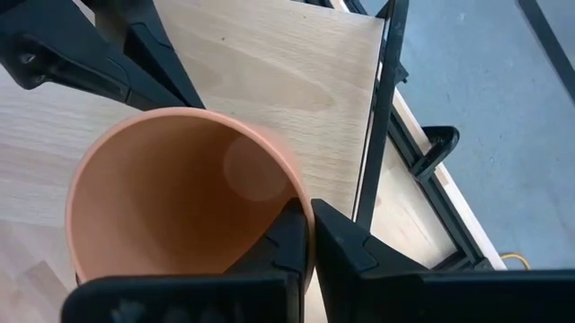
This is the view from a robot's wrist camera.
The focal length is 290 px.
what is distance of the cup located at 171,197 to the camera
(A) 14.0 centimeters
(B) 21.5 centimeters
A
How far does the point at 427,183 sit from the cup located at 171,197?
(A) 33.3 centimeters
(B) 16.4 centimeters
A
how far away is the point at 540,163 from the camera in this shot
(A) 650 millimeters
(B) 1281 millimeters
B
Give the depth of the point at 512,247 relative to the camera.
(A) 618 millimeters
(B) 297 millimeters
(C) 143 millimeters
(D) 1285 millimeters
D
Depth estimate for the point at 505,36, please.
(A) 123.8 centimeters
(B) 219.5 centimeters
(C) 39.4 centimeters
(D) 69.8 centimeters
A
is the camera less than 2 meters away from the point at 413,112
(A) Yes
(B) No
A
